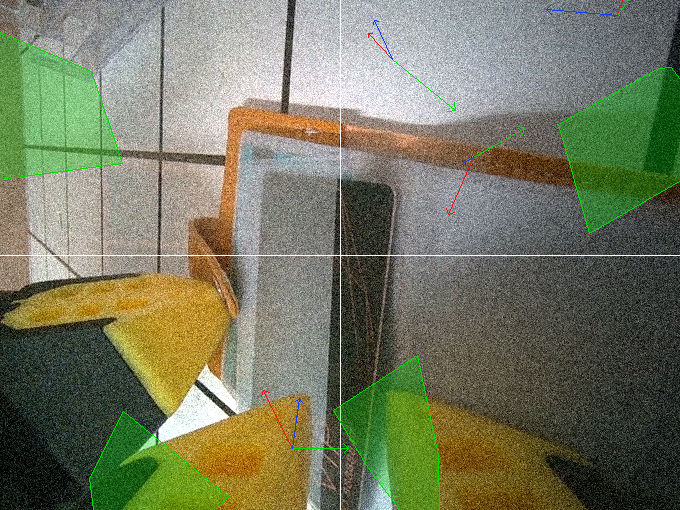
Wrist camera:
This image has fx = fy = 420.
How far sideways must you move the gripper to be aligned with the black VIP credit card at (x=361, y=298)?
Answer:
right by 0.003 m
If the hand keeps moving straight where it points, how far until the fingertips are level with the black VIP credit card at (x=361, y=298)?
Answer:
around 0.016 m
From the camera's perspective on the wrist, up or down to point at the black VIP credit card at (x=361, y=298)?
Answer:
up
